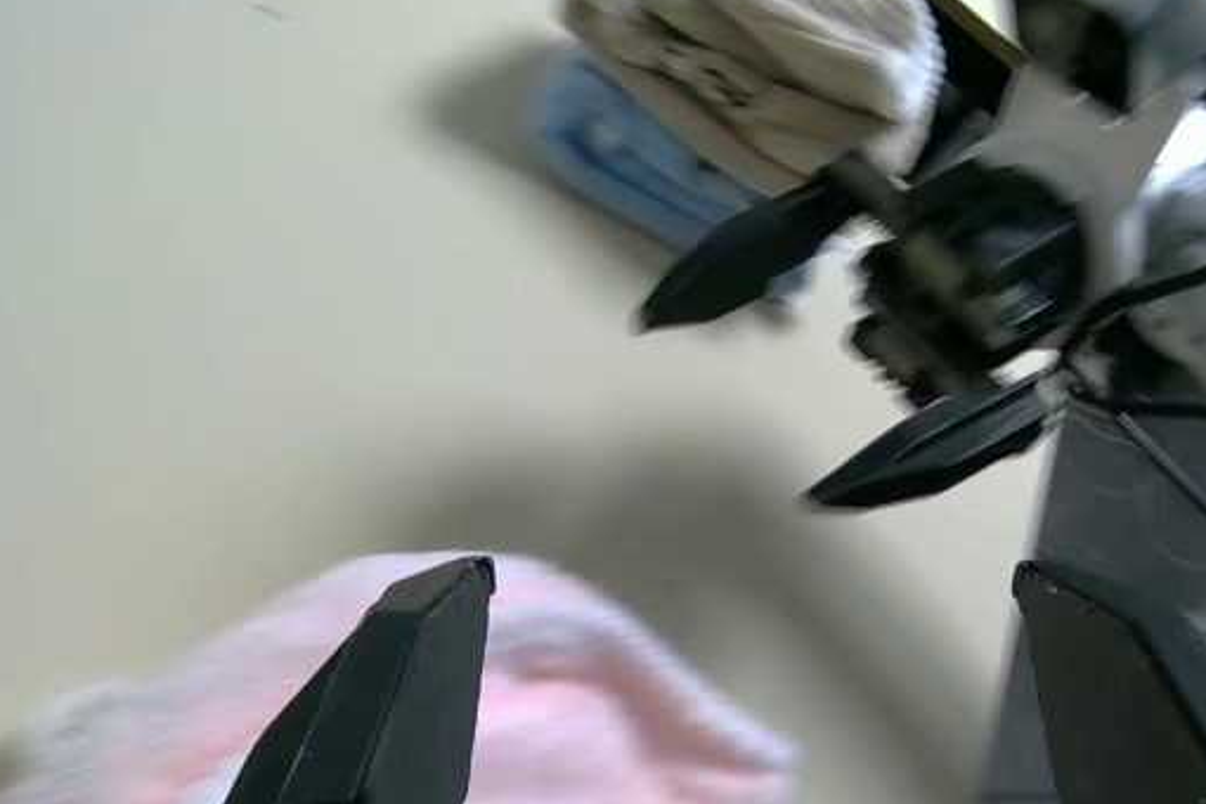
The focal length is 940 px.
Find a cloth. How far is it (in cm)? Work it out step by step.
Position in the image: (779, 74)
Edge pixels: (620, 85), (937, 85)
Apparent size = 937 - 620 = 317 px
True size: about 13.9 cm
Distance from the camera = focal length * true size / apparent size = 940 * 13.9 / 317 = 41.2 cm
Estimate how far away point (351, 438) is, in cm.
29.3
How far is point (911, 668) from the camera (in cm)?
36.1
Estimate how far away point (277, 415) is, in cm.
28.5
